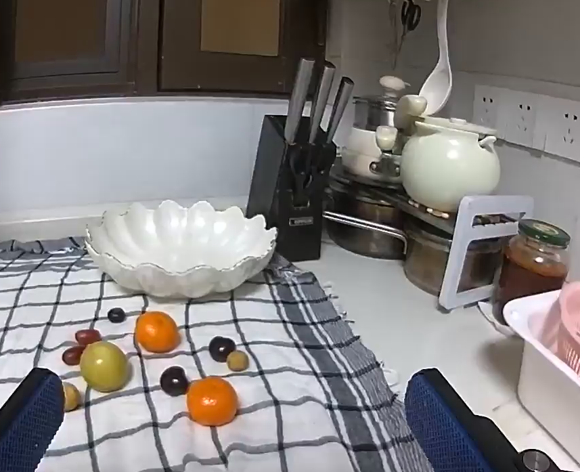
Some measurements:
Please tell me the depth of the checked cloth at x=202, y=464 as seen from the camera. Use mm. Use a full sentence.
The depth of the checked cloth at x=202, y=464 is 291 millimetres.
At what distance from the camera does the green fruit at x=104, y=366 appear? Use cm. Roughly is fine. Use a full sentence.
The green fruit at x=104, y=366 has a depth from the camera of 34 centimetres.
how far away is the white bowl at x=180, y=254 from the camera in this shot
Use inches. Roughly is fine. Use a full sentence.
Seen from the camera, the white bowl at x=180, y=254 lies at a depth of 26 inches.
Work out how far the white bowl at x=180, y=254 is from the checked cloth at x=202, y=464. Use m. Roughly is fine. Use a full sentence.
distance from the white bowl at x=180, y=254 to the checked cloth at x=202, y=464 is roughly 0.41 metres
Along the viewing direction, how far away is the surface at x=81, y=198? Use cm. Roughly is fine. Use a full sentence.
From where the picture was taken, the surface at x=81, y=198 is about 70 centimetres away.
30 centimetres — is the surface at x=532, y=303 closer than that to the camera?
no
